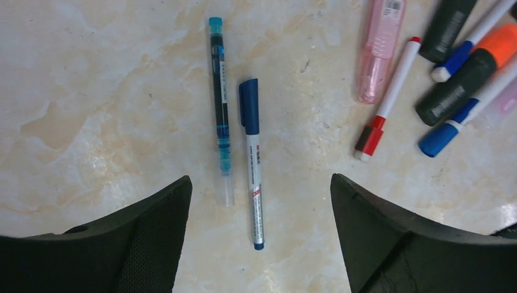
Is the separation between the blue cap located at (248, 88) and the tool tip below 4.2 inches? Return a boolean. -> true
